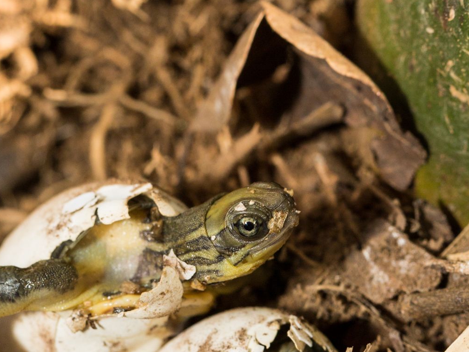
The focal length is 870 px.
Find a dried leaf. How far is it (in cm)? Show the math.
Position in the image: (318, 91)
Endpoints: (234, 49), (424, 155)
Apparent span = sqrt((424 - 234)^2 + (155 - 49)^2) = 218 px
Actual span ≈ 2.8 cm
Depth = focal length * actual span / apparent span = 870 * 2.8 / 218 = 11.2 cm
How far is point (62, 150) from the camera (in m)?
0.146
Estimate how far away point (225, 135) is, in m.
0.120
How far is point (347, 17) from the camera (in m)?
0.122
